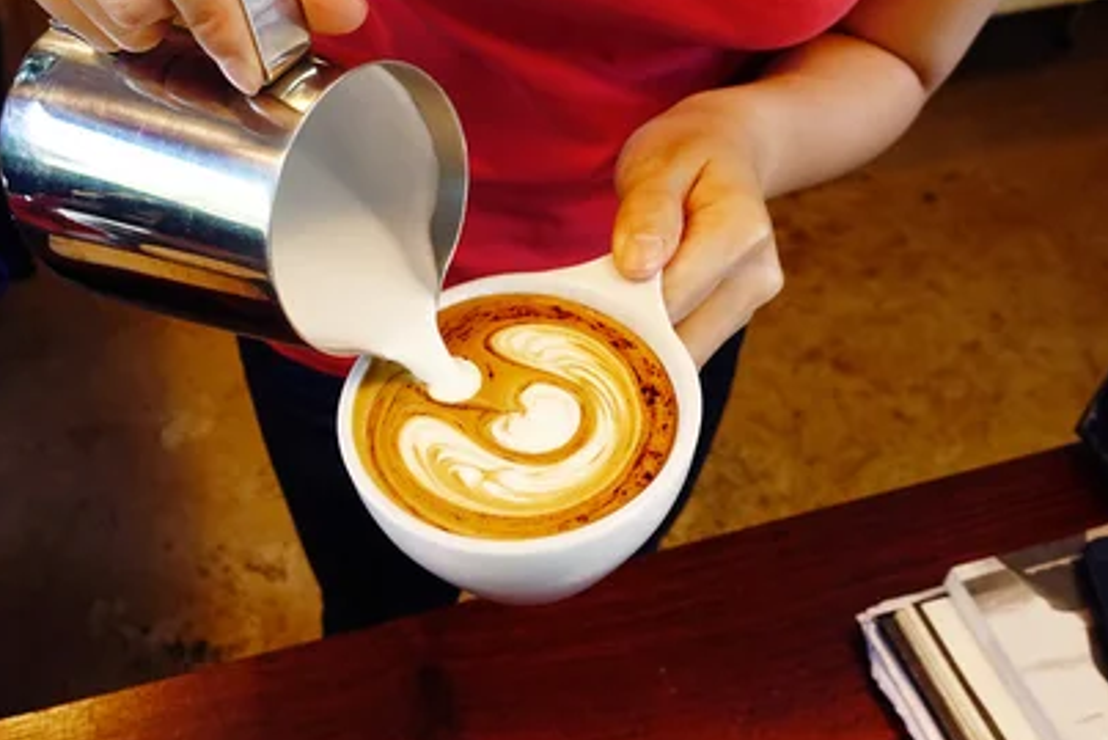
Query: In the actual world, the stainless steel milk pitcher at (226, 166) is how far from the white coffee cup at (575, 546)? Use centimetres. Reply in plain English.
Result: My estimate is 14 centimetres.
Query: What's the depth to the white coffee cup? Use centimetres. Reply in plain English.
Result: That's 48 centimetres.
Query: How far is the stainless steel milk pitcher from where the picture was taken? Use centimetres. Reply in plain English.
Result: It's 45 centimetres away.
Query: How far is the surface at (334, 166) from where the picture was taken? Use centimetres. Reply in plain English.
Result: Its depth is about 54 centimetres.
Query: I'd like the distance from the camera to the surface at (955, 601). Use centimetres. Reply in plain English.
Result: The surface at (955, 601) sits about 57 centimetres away.
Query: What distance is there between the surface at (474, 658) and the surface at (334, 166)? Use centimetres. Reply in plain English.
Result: My estimate is 16 centimetres.
